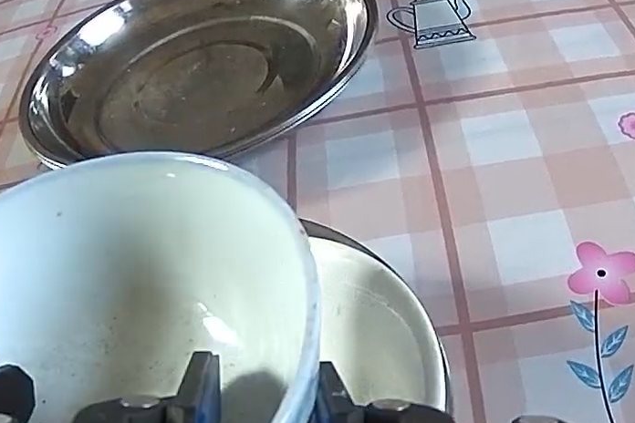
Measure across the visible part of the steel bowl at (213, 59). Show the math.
Physical span ~ 19.9 cm
Opposite edges: (19, 120), (376, 13)
Apparent span = sqrt((376 - 19)**2 + (120 - 13)**2) = 373 px
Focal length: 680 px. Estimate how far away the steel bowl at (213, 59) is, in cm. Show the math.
Distance = focal length * physical span / apparent span = 680 * 19.9 / 373 = 36.3 cm
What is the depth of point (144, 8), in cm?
42.6
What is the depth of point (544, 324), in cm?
22.5
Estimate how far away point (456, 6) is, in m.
0.375
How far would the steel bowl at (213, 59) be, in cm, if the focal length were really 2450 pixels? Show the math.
Distance = focal length * physical span / apparent span = 2450 * 19.9 / 373 = 130.7 cm
